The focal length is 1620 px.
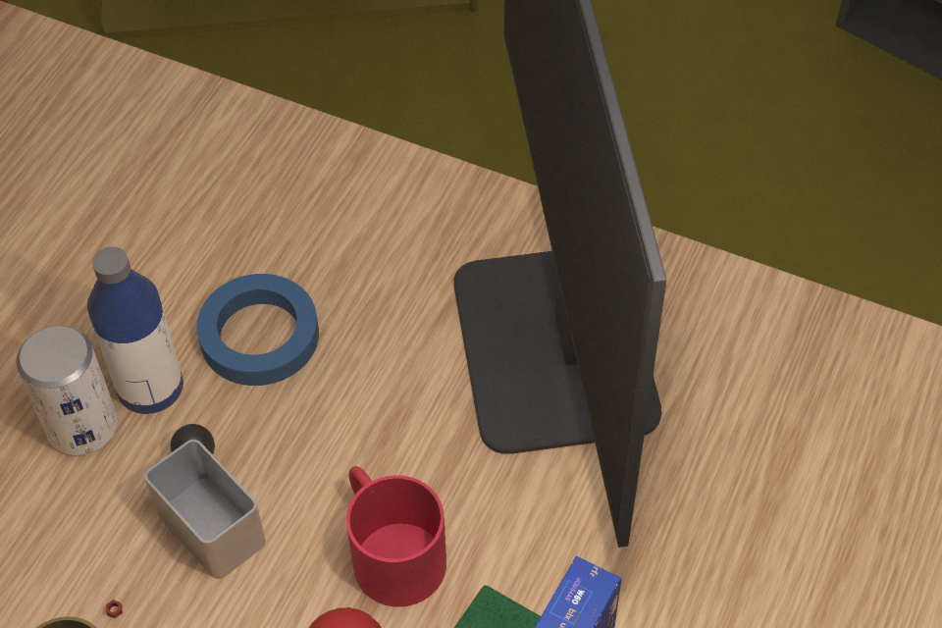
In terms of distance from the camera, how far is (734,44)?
2.826 metres

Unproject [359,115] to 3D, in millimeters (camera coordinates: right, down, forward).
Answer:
(-189, -337, 2741)

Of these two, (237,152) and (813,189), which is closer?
(237,152)

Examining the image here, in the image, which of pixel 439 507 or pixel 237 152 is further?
pixel 237 152

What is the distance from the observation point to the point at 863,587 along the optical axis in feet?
4.586

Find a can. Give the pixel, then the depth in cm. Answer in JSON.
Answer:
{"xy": [67, 390], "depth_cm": 139.4}

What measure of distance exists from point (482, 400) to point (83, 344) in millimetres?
364

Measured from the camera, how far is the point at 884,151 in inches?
105.51

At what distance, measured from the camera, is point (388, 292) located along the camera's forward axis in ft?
5.205

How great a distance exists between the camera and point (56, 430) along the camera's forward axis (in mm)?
1446

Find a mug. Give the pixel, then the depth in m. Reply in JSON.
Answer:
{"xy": [395, 533], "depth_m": 1.429}

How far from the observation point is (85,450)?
4.838 ft

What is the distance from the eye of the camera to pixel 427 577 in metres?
1.367

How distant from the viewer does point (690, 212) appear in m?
2.610

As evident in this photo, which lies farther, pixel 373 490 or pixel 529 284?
pixel 529 284

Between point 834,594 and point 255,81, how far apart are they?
5.514ft

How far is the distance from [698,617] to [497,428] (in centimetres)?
25.1

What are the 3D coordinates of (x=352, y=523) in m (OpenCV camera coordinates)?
(-0.100, 0.177, 1.368)

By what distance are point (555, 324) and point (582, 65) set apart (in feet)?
1.462
